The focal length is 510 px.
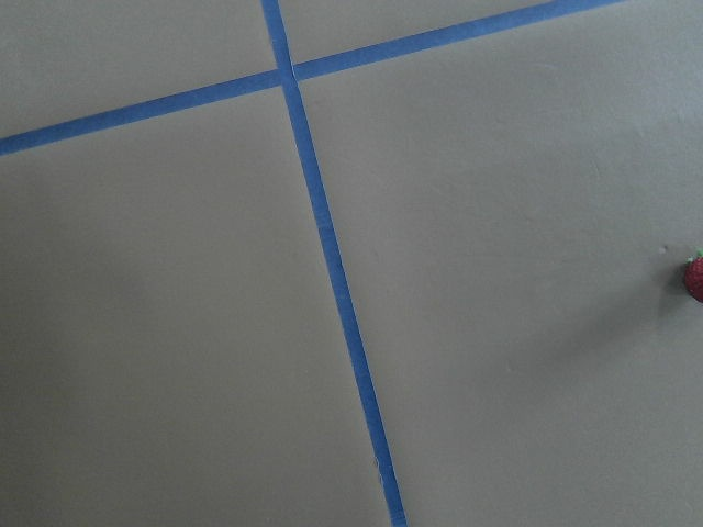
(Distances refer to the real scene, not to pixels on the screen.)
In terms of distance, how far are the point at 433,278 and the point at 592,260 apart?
0.10 meters

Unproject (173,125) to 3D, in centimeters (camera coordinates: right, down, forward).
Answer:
(-10.9, -8.6, 31.1)

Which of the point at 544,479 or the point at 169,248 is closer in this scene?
the point at 169,248

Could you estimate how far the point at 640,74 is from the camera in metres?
0.31

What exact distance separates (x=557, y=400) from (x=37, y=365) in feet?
1.10

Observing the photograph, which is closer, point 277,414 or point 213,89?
point 213,89

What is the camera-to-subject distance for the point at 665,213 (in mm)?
323

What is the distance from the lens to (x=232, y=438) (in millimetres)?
332

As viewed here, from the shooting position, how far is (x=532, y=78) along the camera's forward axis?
1.026 feet

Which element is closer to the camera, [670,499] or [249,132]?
[249,132]

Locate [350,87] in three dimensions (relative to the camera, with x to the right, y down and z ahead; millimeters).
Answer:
(-1, -109, 311)

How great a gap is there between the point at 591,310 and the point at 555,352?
0.04 metres

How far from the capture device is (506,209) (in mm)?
321

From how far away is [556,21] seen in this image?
0.31 metres

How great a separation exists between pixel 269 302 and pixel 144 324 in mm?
80

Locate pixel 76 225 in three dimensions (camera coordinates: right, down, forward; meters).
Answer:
(-0.170, -0.025, 0.315)

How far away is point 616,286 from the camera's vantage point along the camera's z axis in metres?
0.33

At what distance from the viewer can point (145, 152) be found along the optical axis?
0.31 metres

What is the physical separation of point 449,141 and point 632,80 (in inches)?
4.66

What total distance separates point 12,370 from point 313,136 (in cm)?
24.1

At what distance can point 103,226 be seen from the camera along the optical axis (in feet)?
1.04
